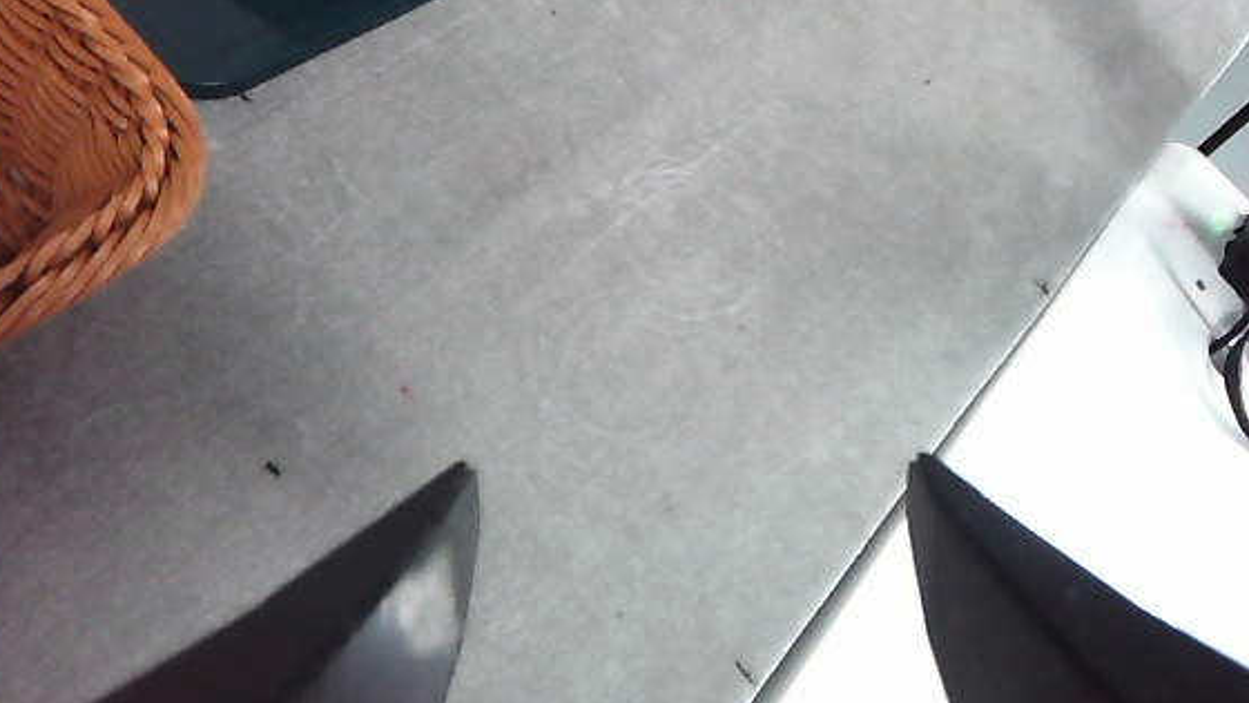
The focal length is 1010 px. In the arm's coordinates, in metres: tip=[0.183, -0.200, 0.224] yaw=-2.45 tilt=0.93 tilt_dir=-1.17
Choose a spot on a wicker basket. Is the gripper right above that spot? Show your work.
Wicker basket: at (83, 132)
Where the gripper would land: (442, 680)
Offset right in the image ≈ -0.117 m
Offset up in the image ≈ 0.123 m
Image right, in the arm's axes = (cos(yaw), sin(yaw)) = (cos(-2.45), sin(-2.45)) = (-0.770, -0.638)
Image up, in the arm's axes = (-sin(yaw), cos(yaw)) = (0.638, -0.770)
Move = offset right × image right + offset up × image up = -0.117 × (-0.770, -0.638) + 0.123 × (0.638, -0.770) = (0.169, -0.020) m
Goal = tip + move = (0.183, -0.200) + (0.169, -0.020) = (0.352, -0.220) m
Distance to move = √(0.169² + (-0.020)²) = 0.170 m
Lined up (within 0.02 m)? 0.170 ≥ 0.02, so no
